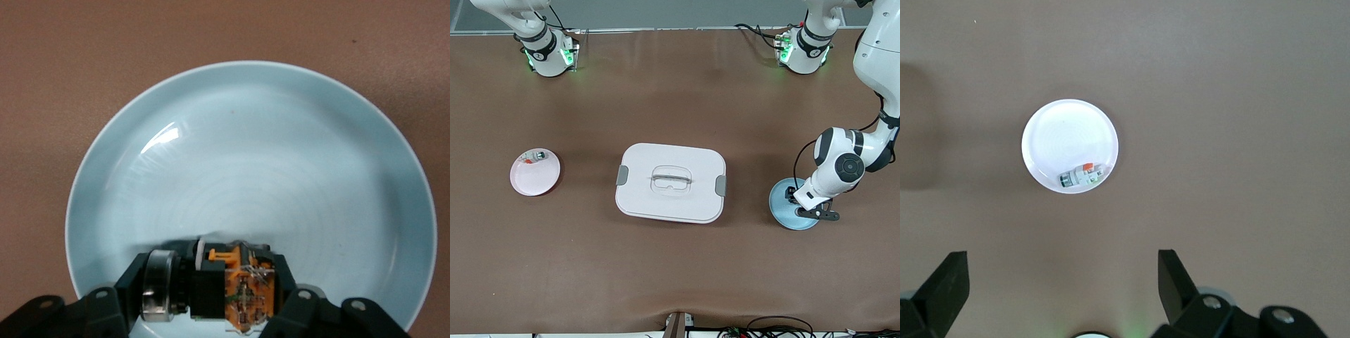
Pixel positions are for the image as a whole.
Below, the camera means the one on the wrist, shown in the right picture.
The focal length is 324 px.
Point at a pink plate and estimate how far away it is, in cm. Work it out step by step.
Position in the image: (1065, 137)
Edge pixels: (1035, 112), (1104, 180)
Size in pixels = √((1104 − 1035)² + (180 − 112)²) = 97 px
Actual size ≈ 18.5 cm
Depth = focal length × actual size ÷ size in pixels = 324 × 18.5 ÷ 97 = 61.8 cm
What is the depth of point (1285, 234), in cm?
65.6
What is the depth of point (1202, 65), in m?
0.598
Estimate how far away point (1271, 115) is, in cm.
61.1
